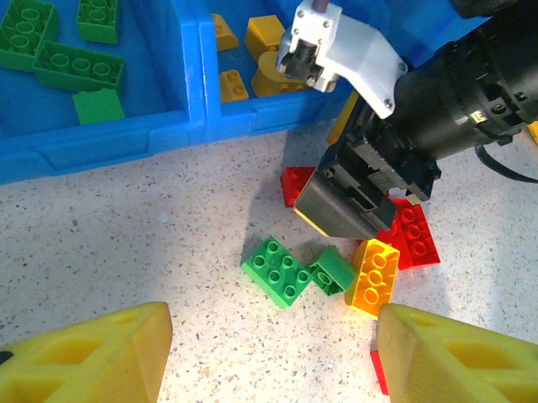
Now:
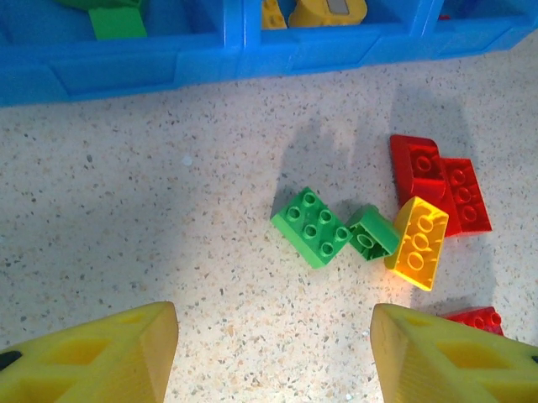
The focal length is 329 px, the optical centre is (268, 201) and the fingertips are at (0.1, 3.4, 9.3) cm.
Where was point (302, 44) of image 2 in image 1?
[259, 111]
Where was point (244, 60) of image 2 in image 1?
[209, 129]
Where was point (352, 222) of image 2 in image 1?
[313, 261]
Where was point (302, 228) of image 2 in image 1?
[267, 274]
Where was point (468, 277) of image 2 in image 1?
[424, 305]
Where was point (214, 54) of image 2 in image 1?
[182, 128]
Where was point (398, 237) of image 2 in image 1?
[353, 274]
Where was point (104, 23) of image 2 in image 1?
[86, 106]
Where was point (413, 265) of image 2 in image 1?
[369, 300]
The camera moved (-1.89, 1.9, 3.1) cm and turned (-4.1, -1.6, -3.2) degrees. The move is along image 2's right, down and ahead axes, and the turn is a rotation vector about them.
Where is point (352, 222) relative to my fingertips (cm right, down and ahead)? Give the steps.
In image 1: (313, 261)
Lens distortion: small
Corrected for the turn = (313, 261) rotated by (4.1, 1.6, 3.2) degrees = (319, 240)
Parallax in x = 319 − 352 = -33 px
Pixels from centre = 319 − 268 = 51 px
Depth = (focal length × move right − pixels from centre × move ahead) / parallax = (329 × (-1.89) − 51 × 3.1) / (-33) = (-621.81 − 158.1) / (-33) = -779.91 / (-33) = 23.6 cm
Right of the camera = (x − centre x) × depth / focal length = (352 − 268) × 23.6 / 329 = 6.0 cm
Down from the camera = (y − centre y) × depth / focal length = (222 − 201) × 23.6 / 329 = 1.5 cm
From the fingertips = (right, down, depth) − fingertips = (6.0, 1.5, 23.6) − (0.1, 3.4, 9.3) = (5.9, -1.9, 14.3) cm
If I closed now, would that point be between the fingertips? no
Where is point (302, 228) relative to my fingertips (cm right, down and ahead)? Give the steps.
In image 1: (267, 274)
Lens distortion: small
Corrected for the turn = (267, 274) rotated by (4.1, 1.6, 3.2) degrees = (273, 250)
Parallax in x = 273 − 302 = -29 px
Pixels from centre = 273 − 268 = 5 px
Depth = (focal length × move right − pixels from centre × move ahead) / parallax = (329 × (-1.89) − 5 × 3.1) / (-29) = (-621.81 − 15.5) / (-29) = -637.31 / (-29) = 22.0 cm
Right of the camera = (x − centre x) × depth / focal length = (302 − 268) × 22.0 / 329 = 2.3 cm
Down from the camera = (y − centre y) × depth / focal length = (228 − 201) × 22.0 / 329 = 1.8 cm
From the fingertips = (right, down, depth) − fingertips = (2.3, 1.8, 22.0) − (0.1, 3.4, 9.3) = (2.2, -1.6, 12.7) cm
If I closed now, would that point be between the fingertips? no
